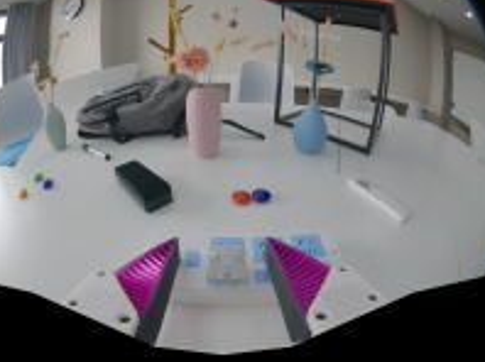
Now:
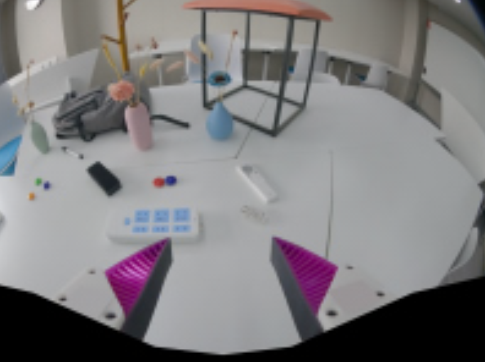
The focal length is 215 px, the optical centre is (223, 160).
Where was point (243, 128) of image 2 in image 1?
[331, 144]
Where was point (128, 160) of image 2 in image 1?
[183, 166]
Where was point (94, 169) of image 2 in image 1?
[128, 169]
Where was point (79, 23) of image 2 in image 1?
[117, 44]
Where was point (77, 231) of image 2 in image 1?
[79, 260]
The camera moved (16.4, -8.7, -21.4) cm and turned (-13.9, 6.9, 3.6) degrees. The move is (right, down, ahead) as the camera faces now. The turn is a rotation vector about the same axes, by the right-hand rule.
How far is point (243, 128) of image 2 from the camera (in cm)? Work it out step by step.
Same point in image 1: (331, 144)
Lens distortion: too large to triangulate
Depth by eye ≈ 79.6 cm
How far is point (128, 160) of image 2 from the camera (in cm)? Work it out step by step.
Same point in image 1: (183, 166)
Lens distortion: too large to triangulate
Depth by eye ≈ 64.6 cm
